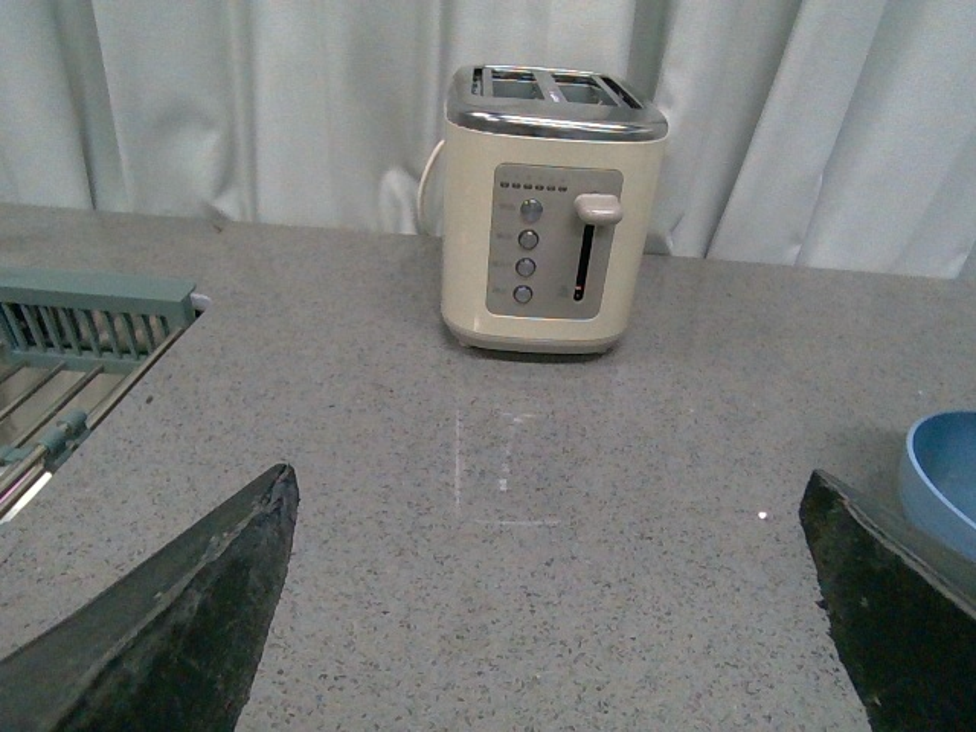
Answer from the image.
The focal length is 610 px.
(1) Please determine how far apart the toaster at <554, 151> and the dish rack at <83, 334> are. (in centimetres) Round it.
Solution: Roughly 49 cm in a straight line.
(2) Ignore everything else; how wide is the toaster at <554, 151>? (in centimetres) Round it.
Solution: 14 cm
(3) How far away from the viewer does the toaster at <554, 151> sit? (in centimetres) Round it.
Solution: It's about 39 cm away.
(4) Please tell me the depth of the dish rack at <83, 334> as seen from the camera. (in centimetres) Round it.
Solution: Its depth is about 59 cm.
